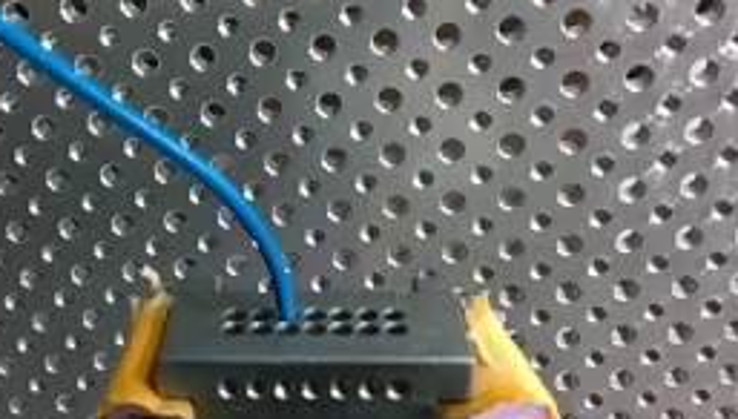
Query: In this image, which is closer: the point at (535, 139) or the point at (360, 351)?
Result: The point at (360, 351)
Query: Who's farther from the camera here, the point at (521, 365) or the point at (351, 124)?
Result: The point at (351, 124)
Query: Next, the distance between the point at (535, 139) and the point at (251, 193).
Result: 10.1 centimeters
